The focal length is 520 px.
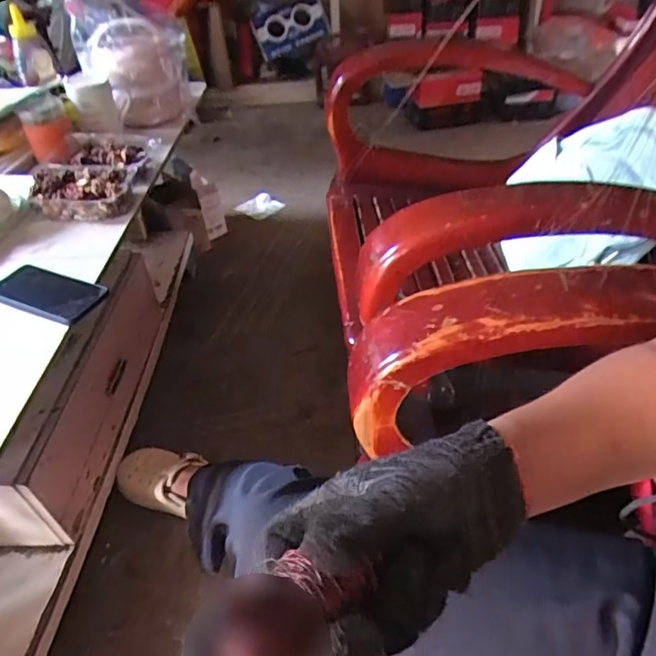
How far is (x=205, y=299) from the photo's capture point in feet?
4.15

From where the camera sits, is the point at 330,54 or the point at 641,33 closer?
the point at 641,33

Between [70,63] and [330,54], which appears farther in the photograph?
[330,54]

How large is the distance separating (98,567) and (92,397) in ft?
0.88

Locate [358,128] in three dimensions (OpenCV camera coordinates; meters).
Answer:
(0.110, -0.719, 1.860)

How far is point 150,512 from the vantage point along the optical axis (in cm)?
89.4

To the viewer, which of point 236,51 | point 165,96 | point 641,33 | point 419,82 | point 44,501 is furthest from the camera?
point 236,51

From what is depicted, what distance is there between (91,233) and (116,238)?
0.04 metres

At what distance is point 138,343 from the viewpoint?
100.8cm

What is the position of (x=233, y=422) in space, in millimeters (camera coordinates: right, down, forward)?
(-201, 201, 1107)

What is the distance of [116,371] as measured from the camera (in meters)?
0.92

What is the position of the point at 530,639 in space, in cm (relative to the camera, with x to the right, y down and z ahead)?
(16.4, 25.3, 42.0)

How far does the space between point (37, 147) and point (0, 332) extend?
1.373 feet

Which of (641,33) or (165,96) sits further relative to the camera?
(641,33)

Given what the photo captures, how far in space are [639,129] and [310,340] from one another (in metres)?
0.76

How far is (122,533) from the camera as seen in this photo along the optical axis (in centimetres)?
85.8

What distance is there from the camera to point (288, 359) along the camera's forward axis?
3.847ft

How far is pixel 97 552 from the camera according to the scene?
835 mm

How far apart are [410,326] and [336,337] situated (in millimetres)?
716

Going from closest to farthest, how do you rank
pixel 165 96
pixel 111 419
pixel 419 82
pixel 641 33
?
pixel 111 419 → pixel 165 96 → pixel 641 33 → pixel 419 82

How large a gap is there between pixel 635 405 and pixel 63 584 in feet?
2.56

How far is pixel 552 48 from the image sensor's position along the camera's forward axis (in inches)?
81.89

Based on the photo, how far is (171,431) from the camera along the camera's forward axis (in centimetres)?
108.9
